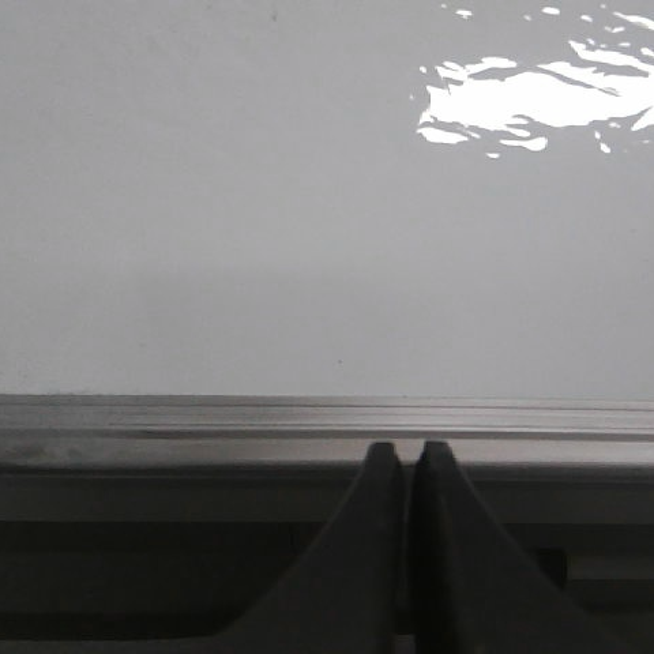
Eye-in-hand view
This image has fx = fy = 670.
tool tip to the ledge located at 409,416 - 6.7 cm
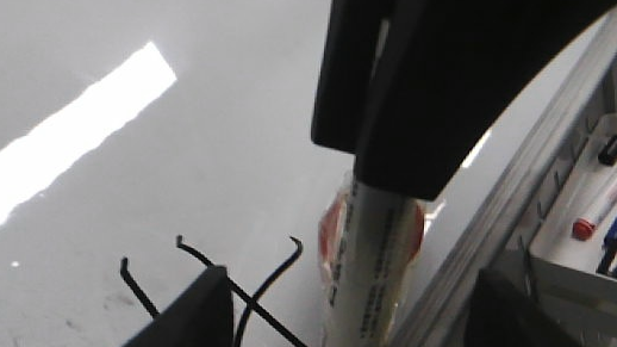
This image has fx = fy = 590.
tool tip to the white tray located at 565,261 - 39.3 cm
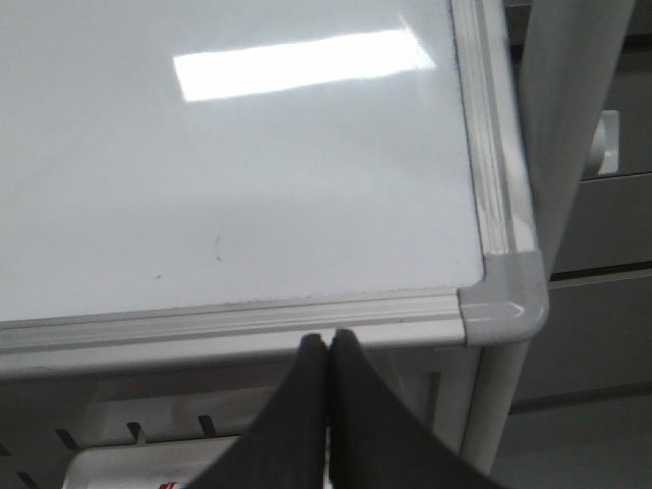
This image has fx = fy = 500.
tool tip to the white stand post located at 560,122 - 11.4 cm
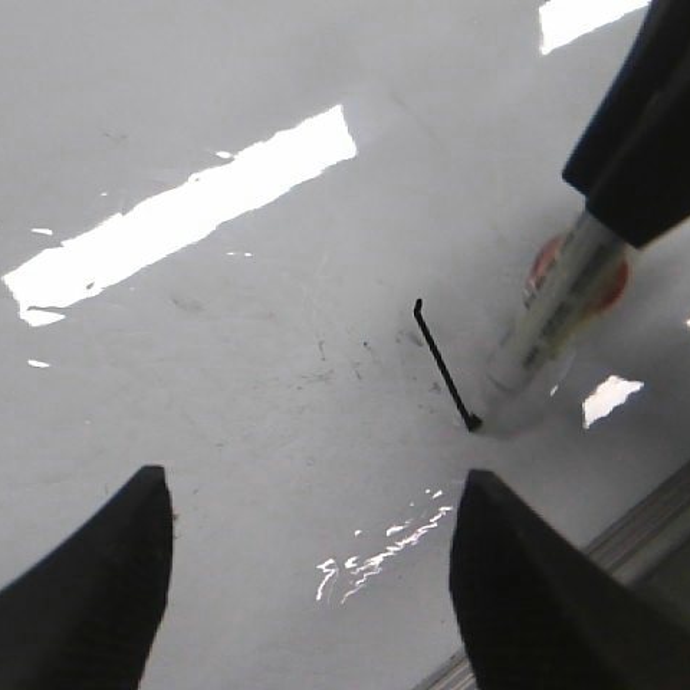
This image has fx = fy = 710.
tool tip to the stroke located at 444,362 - 15.4 cm
